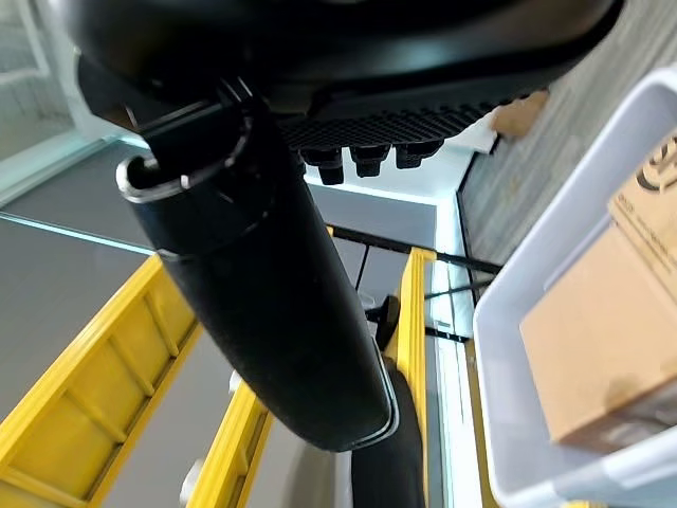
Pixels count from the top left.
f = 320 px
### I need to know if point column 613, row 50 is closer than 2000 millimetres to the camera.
yes

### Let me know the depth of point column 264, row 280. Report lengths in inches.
Roughly 2.5 inches.

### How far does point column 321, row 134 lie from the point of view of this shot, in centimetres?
The depth is 7.2 centimetres.

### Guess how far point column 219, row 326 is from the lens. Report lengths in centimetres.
I'd estimate 6.8 centimetres.

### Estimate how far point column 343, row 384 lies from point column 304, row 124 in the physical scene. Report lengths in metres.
Roughly 0.063 metres in a straight line.

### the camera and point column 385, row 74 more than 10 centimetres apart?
no

